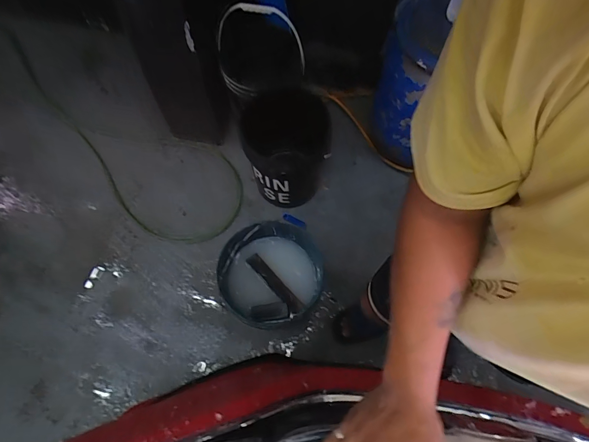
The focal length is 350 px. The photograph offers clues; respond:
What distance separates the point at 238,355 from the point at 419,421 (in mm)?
971

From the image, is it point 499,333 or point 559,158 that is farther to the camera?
point 499,333

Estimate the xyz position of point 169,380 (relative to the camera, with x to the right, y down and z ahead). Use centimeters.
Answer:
(-43.2, 55.4, 121.5)

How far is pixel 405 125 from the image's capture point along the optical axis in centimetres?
127.6

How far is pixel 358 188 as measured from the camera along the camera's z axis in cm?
151.8

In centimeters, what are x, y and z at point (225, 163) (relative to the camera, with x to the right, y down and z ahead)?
(-32.1, -26.5, 161.9)

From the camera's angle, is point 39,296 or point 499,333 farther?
point 39,296

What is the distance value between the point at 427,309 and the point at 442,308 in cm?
1.5

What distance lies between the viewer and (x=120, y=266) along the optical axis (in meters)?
1.353

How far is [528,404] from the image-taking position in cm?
72.7

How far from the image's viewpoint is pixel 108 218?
4.959 ft

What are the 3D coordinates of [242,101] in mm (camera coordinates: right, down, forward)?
(-208, -478, 1404)

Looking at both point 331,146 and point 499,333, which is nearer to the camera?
point 499,333

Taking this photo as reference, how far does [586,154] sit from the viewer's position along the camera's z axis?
0.201 metres

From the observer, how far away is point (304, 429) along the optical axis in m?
0.533

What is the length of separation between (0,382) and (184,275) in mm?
727

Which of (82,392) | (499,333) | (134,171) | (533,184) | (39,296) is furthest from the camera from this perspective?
(134,171)

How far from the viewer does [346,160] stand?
1.568 metres

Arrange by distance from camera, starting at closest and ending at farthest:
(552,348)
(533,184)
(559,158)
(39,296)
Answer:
(559,158) → (533,184) → (552,348) → (39,296)

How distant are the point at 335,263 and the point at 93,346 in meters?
0.931

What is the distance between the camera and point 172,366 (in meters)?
1.217

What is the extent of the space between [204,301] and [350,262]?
0.586 meters

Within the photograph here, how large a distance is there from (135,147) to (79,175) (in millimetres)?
279
